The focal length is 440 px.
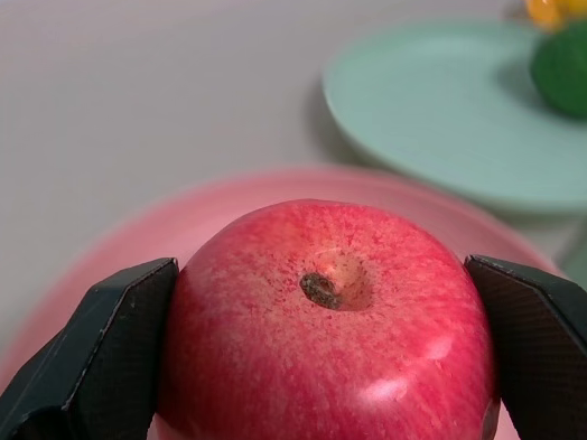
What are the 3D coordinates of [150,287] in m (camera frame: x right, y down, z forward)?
(-0.027, 0.013, 0.084)

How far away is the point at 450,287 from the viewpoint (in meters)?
0.087

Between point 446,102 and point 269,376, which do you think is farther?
point 446,102

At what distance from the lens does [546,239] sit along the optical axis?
0.670 ft

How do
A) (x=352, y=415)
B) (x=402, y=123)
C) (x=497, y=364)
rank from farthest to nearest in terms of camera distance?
(x=402, y=123)
(x=497, y=364)
(x=352, y=415)

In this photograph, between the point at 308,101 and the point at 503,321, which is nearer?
the point at 503,321

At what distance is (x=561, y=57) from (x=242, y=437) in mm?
265

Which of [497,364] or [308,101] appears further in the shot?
[308,101]

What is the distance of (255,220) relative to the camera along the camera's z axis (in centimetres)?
9.9

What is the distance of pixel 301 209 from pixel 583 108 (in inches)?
8.74

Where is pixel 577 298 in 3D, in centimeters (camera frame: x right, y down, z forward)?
(4.7, 1.3, 7.3)

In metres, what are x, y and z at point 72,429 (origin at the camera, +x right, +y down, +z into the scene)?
(-0.029, 0.028, 0.056)

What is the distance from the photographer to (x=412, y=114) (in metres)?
0.277

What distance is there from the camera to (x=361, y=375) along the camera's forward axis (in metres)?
0.068

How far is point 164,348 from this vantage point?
84 mm

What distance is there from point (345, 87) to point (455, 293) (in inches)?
8.68

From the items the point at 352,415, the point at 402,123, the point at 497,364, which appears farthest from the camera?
the point at 402,123

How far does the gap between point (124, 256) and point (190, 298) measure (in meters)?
0.112

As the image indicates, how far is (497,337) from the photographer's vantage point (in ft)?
0.290

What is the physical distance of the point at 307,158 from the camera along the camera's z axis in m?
0.252

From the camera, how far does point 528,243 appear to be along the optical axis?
198 millimetres

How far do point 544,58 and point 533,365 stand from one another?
23.4cm
